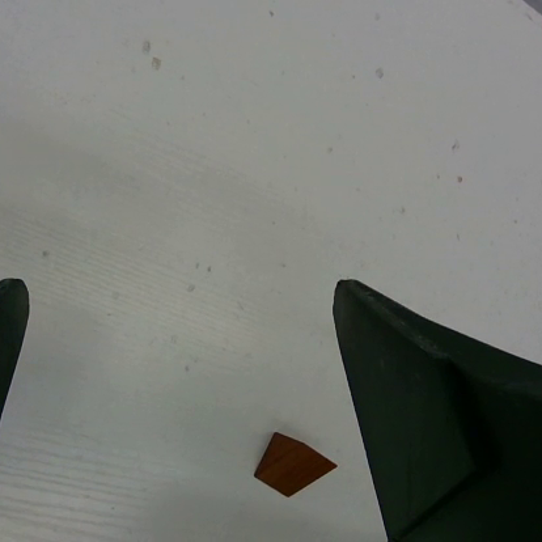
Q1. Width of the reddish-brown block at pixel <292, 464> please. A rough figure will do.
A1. 3 centimeters

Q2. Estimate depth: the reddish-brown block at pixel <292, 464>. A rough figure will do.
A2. 30 centimeters

